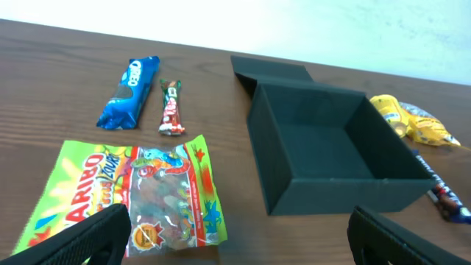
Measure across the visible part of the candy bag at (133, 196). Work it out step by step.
Physical size ≈ 18.3 cm
Opposite edges: (39, 200), (216, 193)
Size in the image = √((216 - 39)² + (200 - 193)²) = 177 px
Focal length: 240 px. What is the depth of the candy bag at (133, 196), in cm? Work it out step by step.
Depth = focal length × physical size / size in the image = 240 × 18.3 / 177 = 24.8 cm
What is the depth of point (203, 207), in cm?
25.9
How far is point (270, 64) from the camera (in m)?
0.593
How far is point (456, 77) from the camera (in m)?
0.802
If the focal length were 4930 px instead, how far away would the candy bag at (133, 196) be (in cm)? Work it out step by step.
Depth = focal length × physical size / size in the image = 4930 × 18.3 / 177 = 509.7 cm
